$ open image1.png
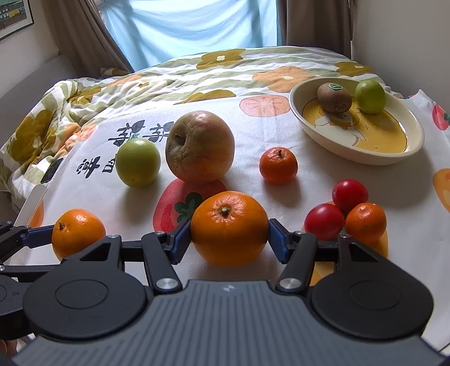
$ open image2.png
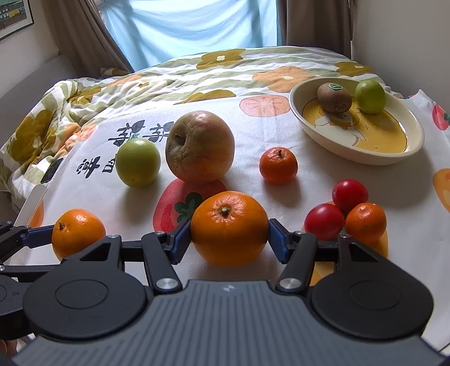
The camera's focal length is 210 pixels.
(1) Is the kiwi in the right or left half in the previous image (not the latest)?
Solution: Right.
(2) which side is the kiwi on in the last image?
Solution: Right.
